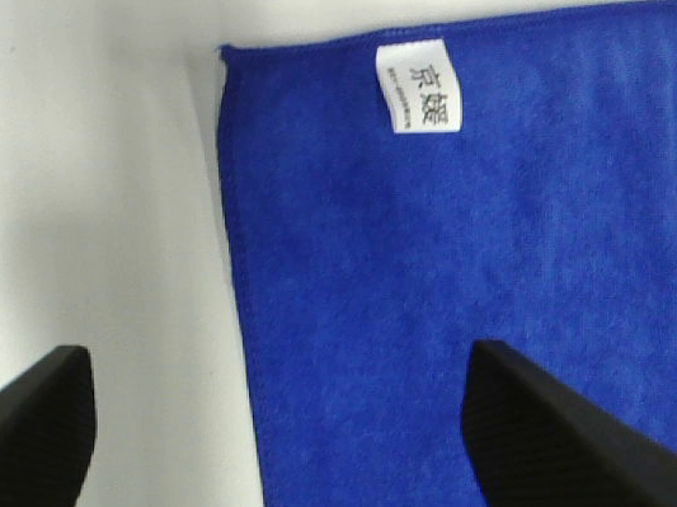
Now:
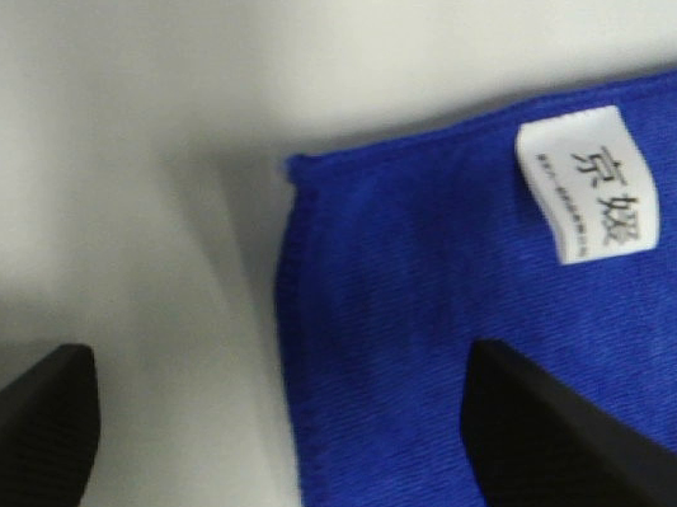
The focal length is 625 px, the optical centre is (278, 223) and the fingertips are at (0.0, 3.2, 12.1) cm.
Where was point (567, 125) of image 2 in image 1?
[408, 49]
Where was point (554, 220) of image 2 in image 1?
[392, 106]
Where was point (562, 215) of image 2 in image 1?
[396, 102]
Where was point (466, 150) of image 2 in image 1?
[342, 61]
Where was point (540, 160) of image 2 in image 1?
[389, 71]
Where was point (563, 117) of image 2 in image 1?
[406, 44]
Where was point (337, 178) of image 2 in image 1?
[254, 66]
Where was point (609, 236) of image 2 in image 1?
[426, 118]
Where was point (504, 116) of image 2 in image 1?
[364, 38]
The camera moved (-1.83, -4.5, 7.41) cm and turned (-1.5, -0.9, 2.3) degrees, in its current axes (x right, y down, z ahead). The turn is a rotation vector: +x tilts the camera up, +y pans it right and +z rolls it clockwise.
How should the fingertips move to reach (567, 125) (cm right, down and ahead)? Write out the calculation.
Same point in image 1: (408, 49)
Lens distortion: small
Corrected for the turn = (408, 49) rotated by (1.5, 0.9, -2.3) degrees = (412, 25)
Disparity in x = 412 − 567 = -155 px
Pixels from centre = 412 − 278 = 134 px
Depth = (focal length × move right − pixels from centre × move ahead) ÷ disparity = (625 × (-1.83) − 134 × 7.41) ÷ (-155) = (-1143.75 − 992.94) ÷ (-155) = -2136.69 ÷ (-155) = 13.8 cm
Right of the camera = (x − centre x) × depth ÷ focal length = (567 − 278) × 13.8 ÷ 625 = 6.4 cm
Down from the camera = (y − centre y) × depth ÷ focal length = (125 − 223) × 13.8 ÷ 625 = -2.2 cm
Offset = (right, down, depth) − fingertips = (6.4, -2.2, 13.8) − (0.0, 3.2, 12.1) = (6.4, -5.4, 1.7) cm
Would closing now pinch that exact spot? no
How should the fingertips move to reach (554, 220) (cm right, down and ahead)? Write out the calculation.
Same point in image 1: (392, 106)
Lens distortion: small
Corrected for the turn = (392, 106) rotated by (1.5, 0.9, -2.3) degrees = (398, 84)
Disparity in x = 398 − 554 = -156 px
Pixels from centre = 398 − 278 = 120 px
Depth = (focal length × move right − pixels from centre × move ahead) ÷ disparity = (625 × (-1.83) − 120 × 7.41) ÷ (-156) = (-1143.75 − 889.2) ÷ (-156) = -2032.95 ÷ (-156) = 13.0 cm
Right of the camera = (x − centre x) × depth ÷ focal length = (554 − 278) × 13.0 ÷ 625 = 5.7 cm
Down from the camera = (y − centre y) × depth ÷ focal length = (220 − 223) × 13.0 ÷ 625 = -0.1 cm
Offset = (right, down, depth) − fingertips = (5.7, -0.1, 13.0) − (0.0, 3.2, 12.1) = (5.7, -3.3, 0.9) cm
Would closing now pinch that exact spot? no
